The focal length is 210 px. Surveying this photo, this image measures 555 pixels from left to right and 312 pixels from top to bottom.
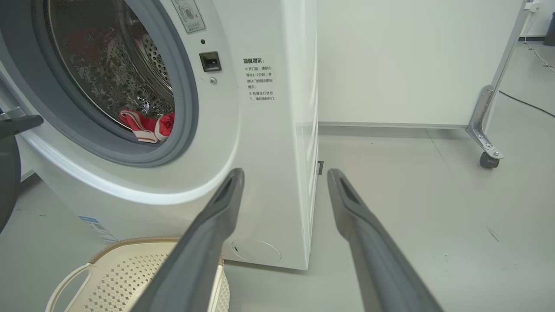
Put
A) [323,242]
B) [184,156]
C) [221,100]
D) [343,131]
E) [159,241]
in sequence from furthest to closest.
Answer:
[343,131]
[323,242]
[159,241]
[184,156]
[221,100]

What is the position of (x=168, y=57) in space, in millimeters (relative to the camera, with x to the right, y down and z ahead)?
(-123, -111, 248)

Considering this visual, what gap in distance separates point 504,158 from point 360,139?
48.8 centimetres

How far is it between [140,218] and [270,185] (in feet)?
1.052

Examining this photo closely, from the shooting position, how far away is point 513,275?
0.416 meters

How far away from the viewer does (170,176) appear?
37.6 cm

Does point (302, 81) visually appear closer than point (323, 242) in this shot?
Yes

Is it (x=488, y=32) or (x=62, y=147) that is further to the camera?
(x=488, y=32)

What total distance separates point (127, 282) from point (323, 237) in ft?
1.535

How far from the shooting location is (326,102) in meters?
0.836

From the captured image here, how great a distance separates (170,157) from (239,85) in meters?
0.184

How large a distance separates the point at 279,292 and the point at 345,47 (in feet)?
2.376

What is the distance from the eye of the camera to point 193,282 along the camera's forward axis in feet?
0.191

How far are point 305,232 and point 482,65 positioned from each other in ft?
2.464

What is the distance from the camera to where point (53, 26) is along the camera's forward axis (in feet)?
1.135

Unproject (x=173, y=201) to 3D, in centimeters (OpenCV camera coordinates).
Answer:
(-19.3, 8.3, 39.2)

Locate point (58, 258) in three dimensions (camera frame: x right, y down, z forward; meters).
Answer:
(-0.633, 0.294, 0.571)

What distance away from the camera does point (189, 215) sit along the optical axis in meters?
0.405

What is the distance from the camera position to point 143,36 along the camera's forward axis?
0.597 m

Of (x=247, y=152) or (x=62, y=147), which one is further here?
(x=62, y=147)

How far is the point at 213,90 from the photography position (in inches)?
10.49

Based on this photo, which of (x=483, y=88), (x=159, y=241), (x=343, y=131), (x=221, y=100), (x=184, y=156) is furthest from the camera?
(x=343, y=131)

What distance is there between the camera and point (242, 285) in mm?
467
